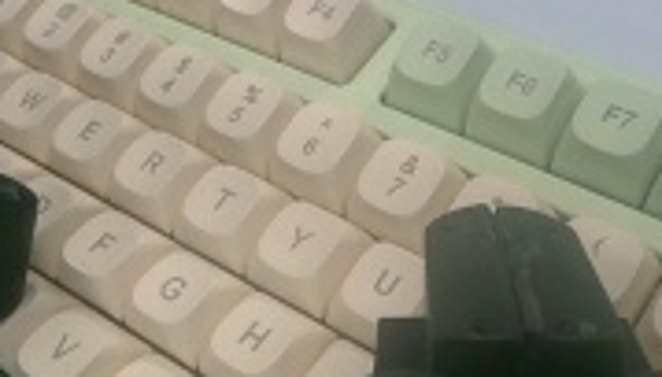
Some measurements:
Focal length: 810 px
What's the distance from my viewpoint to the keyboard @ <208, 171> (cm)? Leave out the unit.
16

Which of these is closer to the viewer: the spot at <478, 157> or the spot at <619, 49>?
spot at <478, 157>

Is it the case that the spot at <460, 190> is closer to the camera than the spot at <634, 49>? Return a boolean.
true

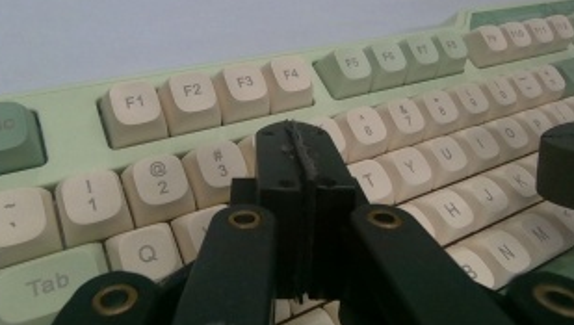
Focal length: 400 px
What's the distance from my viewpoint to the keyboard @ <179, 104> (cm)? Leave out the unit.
12

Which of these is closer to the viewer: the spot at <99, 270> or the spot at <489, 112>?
spot at <99, 270>

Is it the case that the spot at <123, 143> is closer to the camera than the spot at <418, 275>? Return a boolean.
false

